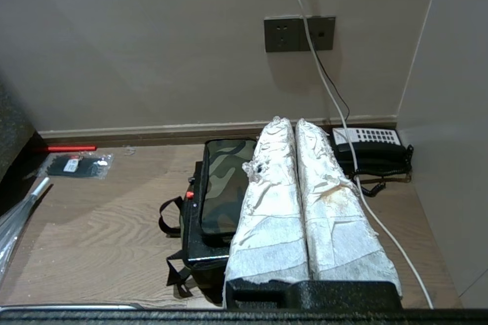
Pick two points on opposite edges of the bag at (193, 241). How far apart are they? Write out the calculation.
Physical size ≈ 38.4 cm
Endpoints: (181, 296), (216, 140)
Apparent size = √((216 - 181)² + (296 - 140)²) = 160 px
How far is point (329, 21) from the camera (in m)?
0.780
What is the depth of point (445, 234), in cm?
74.2
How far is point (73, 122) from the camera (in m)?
1.019
